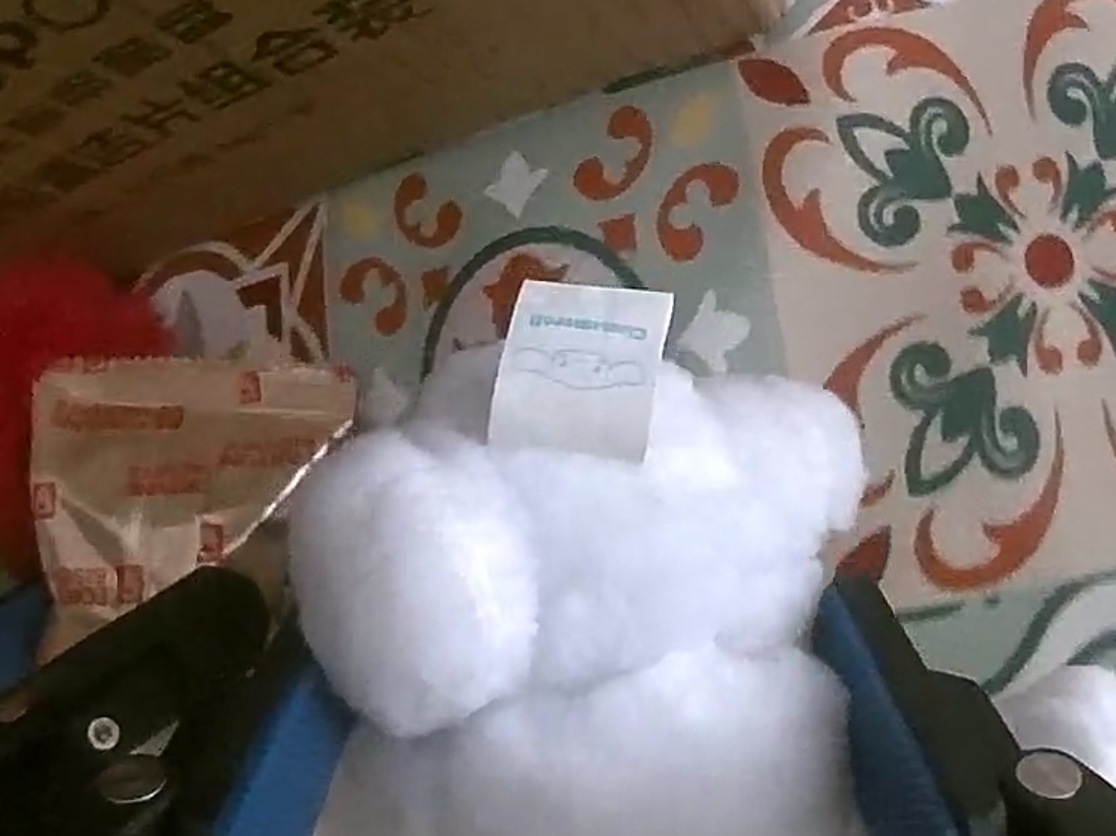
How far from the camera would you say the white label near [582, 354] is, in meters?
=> 0.105 meters
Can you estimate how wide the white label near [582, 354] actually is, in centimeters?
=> 1.7 centimeters
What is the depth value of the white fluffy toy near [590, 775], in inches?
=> 3.6 inches
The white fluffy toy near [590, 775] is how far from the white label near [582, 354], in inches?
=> 1.8 inches
